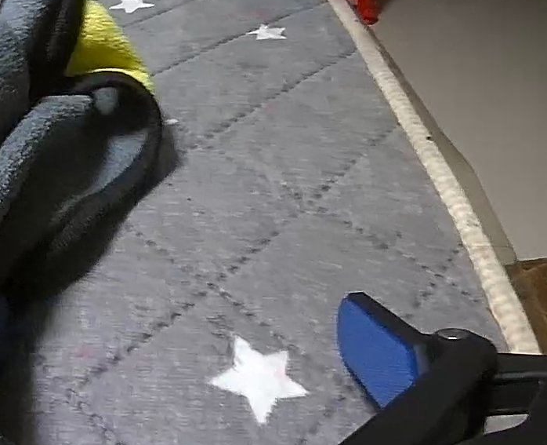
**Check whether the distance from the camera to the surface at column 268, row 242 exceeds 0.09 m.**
yep

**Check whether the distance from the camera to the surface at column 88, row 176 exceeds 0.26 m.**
nope

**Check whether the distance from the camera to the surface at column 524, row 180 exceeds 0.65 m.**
yep

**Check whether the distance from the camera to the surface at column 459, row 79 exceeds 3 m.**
nope

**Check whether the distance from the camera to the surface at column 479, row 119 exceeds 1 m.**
yep

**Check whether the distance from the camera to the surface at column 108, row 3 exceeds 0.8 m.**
nope

